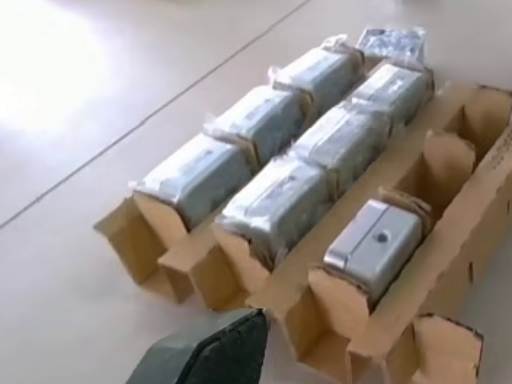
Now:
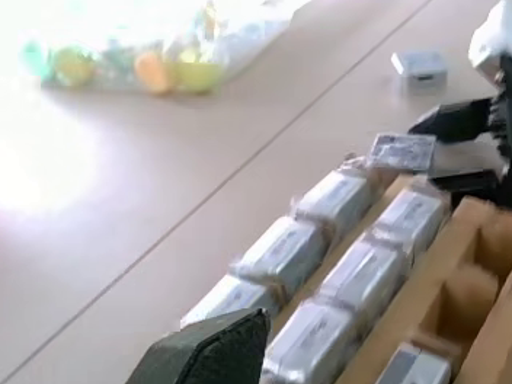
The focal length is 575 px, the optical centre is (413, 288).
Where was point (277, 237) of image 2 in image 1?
[252, 103]
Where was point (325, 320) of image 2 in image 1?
[294, 175]
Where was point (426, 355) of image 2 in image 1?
[396, 210]
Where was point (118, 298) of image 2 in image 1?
[93, 171]
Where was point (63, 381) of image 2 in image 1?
[32, 241]
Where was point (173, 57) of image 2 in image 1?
out of view
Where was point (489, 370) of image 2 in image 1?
[461, 228]
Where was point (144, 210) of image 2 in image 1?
[125, 94]
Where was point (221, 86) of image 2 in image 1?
out of view
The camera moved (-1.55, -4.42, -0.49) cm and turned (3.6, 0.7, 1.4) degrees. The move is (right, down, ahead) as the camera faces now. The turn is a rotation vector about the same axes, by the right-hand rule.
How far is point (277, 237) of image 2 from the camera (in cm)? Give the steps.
Same point in image 1: (252, 103)
Lens distortion: small
Without the rotation = (252, 103) rotated by (-3.6, -0.7, -1.4) degrees = (243, 146)
Shift in y = 146 - 237 = -91 px
Pixels from centre = 146 - 288 = -142 px
Depth = (focal length * move down - pixels from centre * move ahead) / shift = (575 * (-4.42) - (-142) * (-0.49)) / (-91) = (-2541.5 - 69.58) / (-91) = -2611.08 / (-91) = 28.7 cm
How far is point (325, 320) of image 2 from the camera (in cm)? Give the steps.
Same point in image 1: (294, 175)
Lens distortion: small
Without the rotation = (294, 175) rotated by (-3.6, -0.7, -1.4) degrees = (286, 215)
Shift in y = 215 - 320 = -105 px
Pixels from centre = 215 - 288 = -73 px
Depth = (focal length * move down - pixels from centre * move ahead) / shift = (575 * (-4.42) - (-73) * (-0.49)) / (-105) = (-2541.5 - 35.77) / (-105) = -2577.27 / (-105) = 24.5 cm
